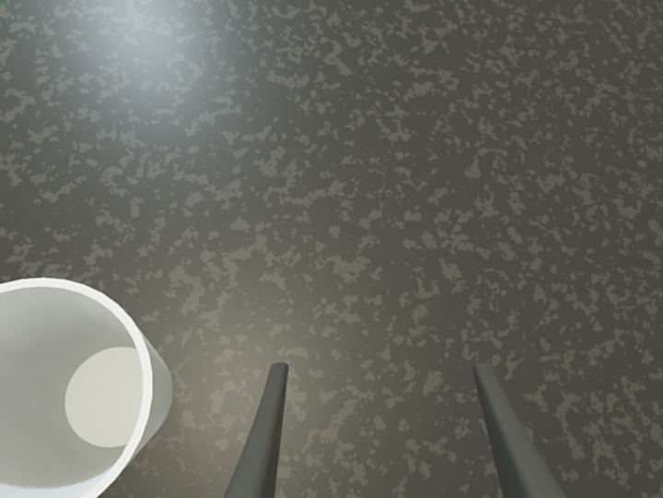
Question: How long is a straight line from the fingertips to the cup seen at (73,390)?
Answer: 19.4 centimeters

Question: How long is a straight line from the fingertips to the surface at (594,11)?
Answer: 40.1 centimeters

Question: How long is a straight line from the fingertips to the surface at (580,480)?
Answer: 21.4 centimeters

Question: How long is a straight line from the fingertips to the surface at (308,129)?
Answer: 21.7 centimeters

